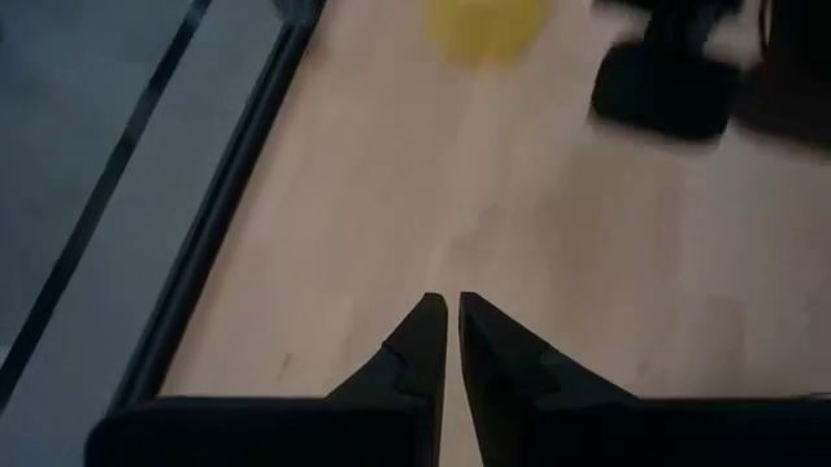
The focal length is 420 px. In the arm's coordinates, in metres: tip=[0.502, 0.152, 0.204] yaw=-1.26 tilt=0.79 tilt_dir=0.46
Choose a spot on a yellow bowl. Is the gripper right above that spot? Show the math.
Yellow bowl: at (483, 30)
Where the gripper would land: (479, 383)
Gap right in the picture ≈ 0.024 m
Gap up in the picture ≈ 0.310 m
Picture right, in the arm's axes = (cos(yaw), sin(yaw)) = (cos(-1.26), sin(-1.26)) = (0.306, -0.952)
Picture up, in the arm's axes = (-sin(yaw), cos(yaw)) = (0.952, 0.306)
Move = gap right × picture right + gap up × picture up = 0.024 × (0.306, -0.952) + 0.310 × (0.952, 0.306) = (0.302, 0.072) m
Target = tip + move = (0.502, 0.152) + (0.302, 0.072) = (0.804, 0.224) m
Length of the move = √(0.302² + 0.072²) = 0.310 m
Lined up (within 0.02 m)? 0.310 ≥ 0.02, so no
